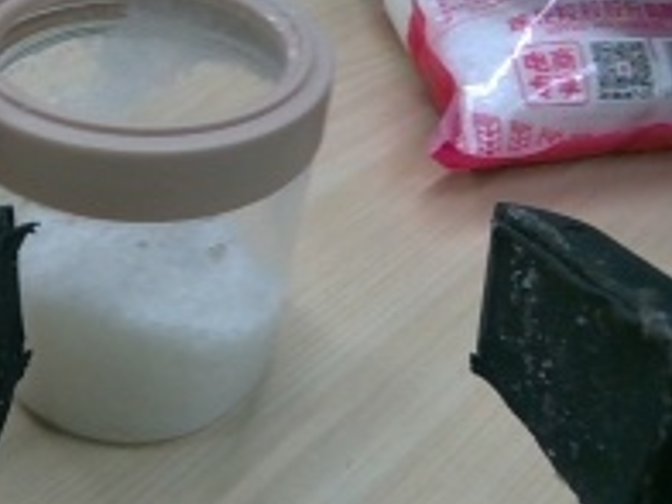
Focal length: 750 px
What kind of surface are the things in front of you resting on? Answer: A light wood-grain surface
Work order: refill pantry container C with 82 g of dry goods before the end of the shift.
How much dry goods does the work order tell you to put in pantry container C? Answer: The work order says to put in 82 g of dry goods.
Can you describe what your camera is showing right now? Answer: A clear container with a pinkish-beige rim, partly filled with a white grainy substance, sits between two dark gripper fingers, with a pink-and-white printed plastic bag behind it.
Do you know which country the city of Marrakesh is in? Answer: Marrakesh is in Morocco.
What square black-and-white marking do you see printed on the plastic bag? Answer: A QR code
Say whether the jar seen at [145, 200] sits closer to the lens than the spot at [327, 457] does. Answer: Yes
